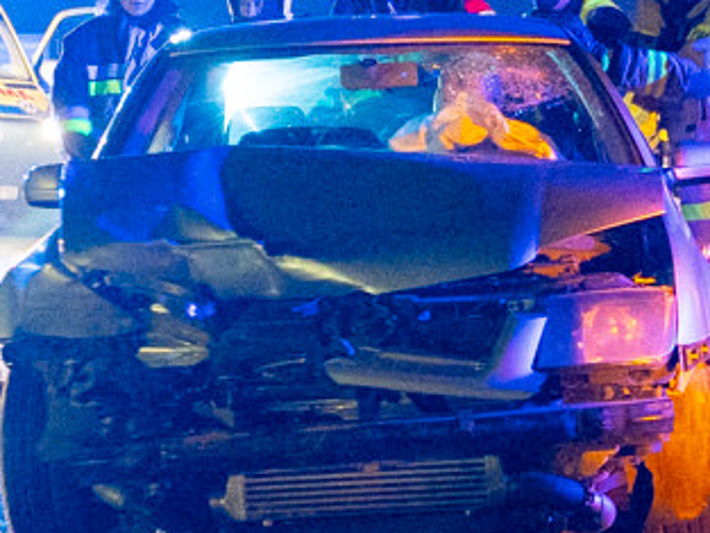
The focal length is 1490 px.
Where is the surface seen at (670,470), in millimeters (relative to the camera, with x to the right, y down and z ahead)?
(771, 499, 3623)

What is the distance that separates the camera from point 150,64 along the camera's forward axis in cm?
483

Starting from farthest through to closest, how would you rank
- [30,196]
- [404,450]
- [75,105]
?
[75,105]
[30,196]
[404,450]

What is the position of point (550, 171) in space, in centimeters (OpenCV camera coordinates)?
(50, -24, 378)

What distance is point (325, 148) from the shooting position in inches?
155

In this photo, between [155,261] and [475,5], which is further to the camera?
[475,5]

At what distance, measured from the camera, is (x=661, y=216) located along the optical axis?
12.2 feet

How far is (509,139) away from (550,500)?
159cm

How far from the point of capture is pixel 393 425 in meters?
3.31

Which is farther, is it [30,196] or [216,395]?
[30,196]

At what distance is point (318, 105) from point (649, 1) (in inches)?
62.4

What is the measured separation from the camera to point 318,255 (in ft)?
11.5

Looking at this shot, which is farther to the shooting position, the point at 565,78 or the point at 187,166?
the point at 565,78

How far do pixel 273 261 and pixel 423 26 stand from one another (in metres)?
1.40

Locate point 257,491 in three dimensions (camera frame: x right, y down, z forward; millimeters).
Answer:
(-217, 501, 3332)

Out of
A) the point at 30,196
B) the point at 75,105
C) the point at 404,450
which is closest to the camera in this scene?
the point at 404,450

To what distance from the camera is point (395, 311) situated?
3458 millimetres

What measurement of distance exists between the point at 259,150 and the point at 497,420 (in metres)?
1.02

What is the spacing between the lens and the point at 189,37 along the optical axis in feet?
15.8

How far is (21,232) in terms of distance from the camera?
1524 centimetres

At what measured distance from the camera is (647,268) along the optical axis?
3.62 meters

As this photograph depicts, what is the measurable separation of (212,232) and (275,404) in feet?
1.57

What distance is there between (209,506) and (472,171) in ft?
3.41
